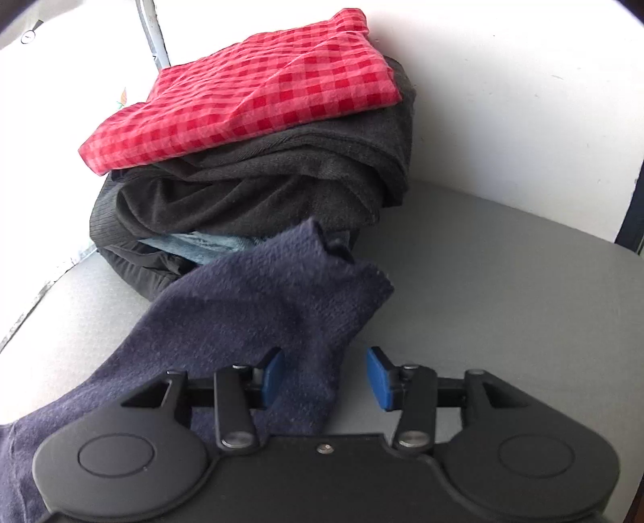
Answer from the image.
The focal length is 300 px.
Which sits further from the lens, the point at <211, 239> or the point at <417, 81>?
A) the point at <417, 81>
B) the point at <211, 239>

A)

Depth estimate for the point at <309, 67>, please.
A) 15 centimeters
B) 8 centimeters

A)

Camera-to-point at <355, 343> range?
A) 37 centimeters
B) 21 centimeters

B)

